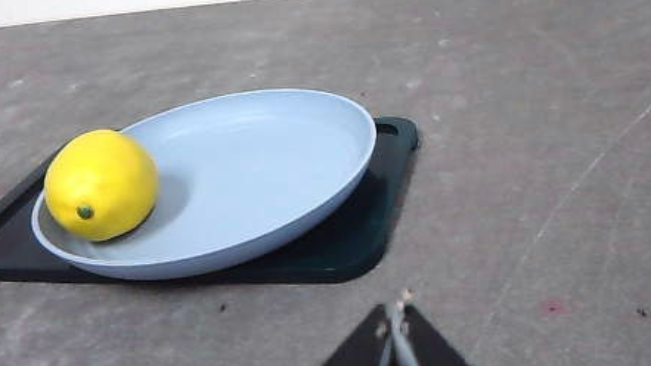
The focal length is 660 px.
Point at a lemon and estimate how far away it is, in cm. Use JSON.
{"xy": [102, 180], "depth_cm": 35.0}
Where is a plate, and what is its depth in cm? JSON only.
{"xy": [256, 166], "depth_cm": 42.2}
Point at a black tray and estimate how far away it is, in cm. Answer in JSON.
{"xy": [0, 250], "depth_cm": 39.9}
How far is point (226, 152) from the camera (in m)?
0.44
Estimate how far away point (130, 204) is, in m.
0.36
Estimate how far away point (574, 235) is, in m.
0.33
